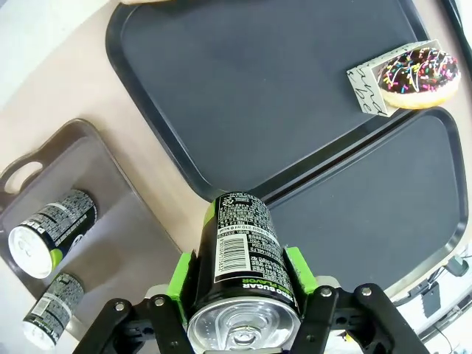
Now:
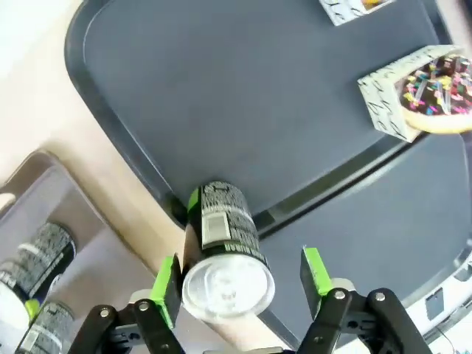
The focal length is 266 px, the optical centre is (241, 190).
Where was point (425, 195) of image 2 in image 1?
[412, 175]
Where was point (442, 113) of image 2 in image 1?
[414, 90]
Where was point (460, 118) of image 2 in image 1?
[429, 94]
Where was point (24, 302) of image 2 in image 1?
[50, 250]
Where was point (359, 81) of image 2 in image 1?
[348, 71]
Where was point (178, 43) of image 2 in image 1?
[202, 37]
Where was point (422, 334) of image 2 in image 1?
[418, 332]
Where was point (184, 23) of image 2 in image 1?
[207, 22]
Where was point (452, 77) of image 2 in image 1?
[423, 63]
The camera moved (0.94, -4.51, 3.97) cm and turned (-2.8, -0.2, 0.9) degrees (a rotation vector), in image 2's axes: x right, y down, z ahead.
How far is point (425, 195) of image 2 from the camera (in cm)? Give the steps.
In image 1: (412, 175)
Lens distortion: too large to triangulate
Estimated depth ≈ 26.5 cm
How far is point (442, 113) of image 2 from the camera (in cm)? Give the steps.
In image 1: (414, 90)
Lens distortion: too large to triangulate
Estimated depth ≈ 14.2 cm
